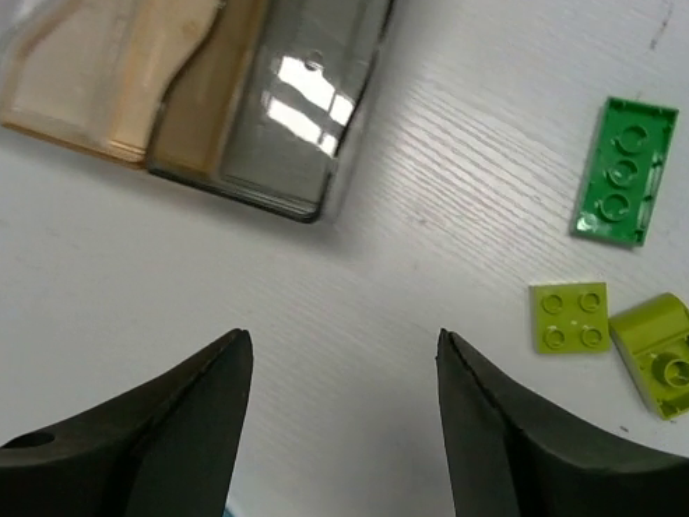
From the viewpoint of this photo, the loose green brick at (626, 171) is 0.248 m away.
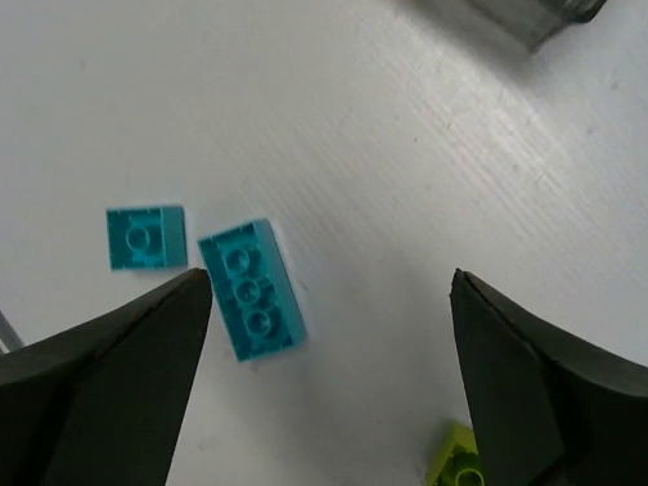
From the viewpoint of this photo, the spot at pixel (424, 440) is 0.255 m away.
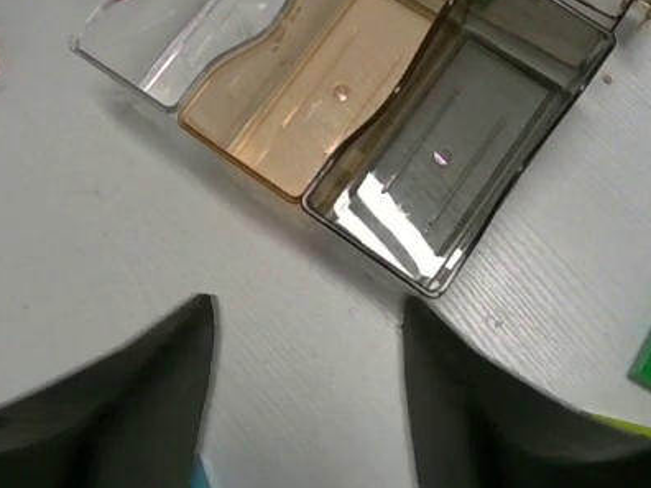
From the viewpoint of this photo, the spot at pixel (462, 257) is 0.300 m away.
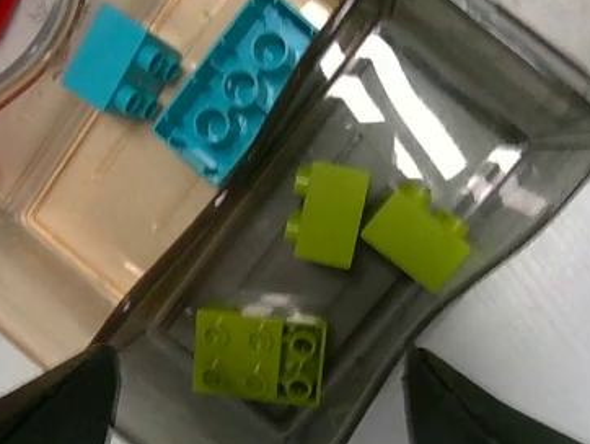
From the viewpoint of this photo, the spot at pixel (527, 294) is 0.237 m away.
